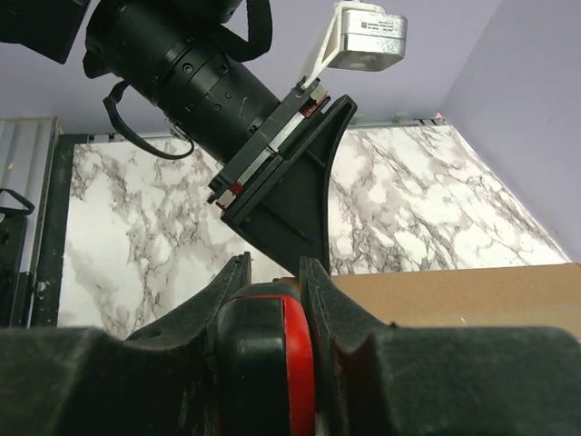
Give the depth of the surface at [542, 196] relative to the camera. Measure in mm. 599 mm.
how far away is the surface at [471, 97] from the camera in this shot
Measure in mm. 709 mm.
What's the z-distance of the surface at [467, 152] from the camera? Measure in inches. 27.3 in.
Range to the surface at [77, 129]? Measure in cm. 57.6 cm.
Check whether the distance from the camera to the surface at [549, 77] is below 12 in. No.
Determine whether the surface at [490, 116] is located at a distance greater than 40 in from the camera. No.
